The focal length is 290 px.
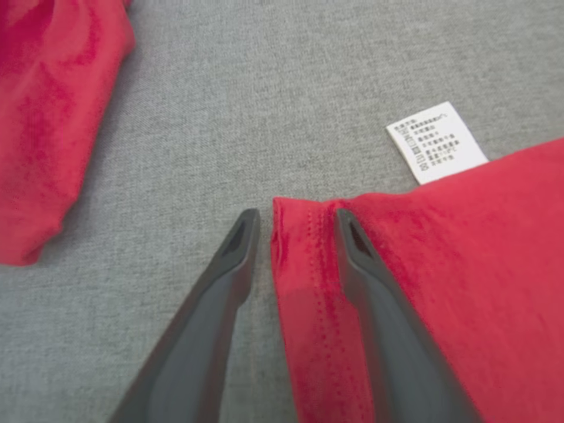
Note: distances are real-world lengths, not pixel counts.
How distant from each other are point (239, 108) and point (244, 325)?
0.085 m

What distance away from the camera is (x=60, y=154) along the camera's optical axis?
0.112 m

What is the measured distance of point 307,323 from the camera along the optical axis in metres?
0.094

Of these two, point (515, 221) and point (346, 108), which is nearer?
point (515, 221)

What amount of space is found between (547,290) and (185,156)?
0.135m

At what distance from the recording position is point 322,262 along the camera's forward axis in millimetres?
100

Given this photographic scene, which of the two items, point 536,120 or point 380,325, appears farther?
point 536,120

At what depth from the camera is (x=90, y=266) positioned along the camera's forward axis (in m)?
0.110

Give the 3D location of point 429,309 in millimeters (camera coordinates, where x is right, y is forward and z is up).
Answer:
(46, 88, -31)

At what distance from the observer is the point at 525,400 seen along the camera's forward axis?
7.8 cm

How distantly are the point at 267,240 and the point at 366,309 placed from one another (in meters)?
0.046

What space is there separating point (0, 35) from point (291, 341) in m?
0.180

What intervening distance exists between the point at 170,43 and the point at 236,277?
0.413ft

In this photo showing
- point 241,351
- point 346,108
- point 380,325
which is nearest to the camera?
point 380,325

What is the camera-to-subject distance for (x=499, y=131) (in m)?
0.104

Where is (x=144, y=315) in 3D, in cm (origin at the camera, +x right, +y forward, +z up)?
(-4.8, 10.1, -3.6)

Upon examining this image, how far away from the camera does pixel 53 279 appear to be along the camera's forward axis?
0.111 m

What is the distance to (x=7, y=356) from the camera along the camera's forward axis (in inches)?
4.16

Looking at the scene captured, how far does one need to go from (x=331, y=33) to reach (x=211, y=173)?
0.085 meters

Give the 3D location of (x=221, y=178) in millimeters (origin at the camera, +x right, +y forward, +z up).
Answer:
(-23, 111, 13)

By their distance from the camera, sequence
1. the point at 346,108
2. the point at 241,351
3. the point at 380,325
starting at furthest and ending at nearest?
1. the point at 346,108
2. the point at 241,351
3. the point at 380,325

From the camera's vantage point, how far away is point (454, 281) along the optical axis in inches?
3.52
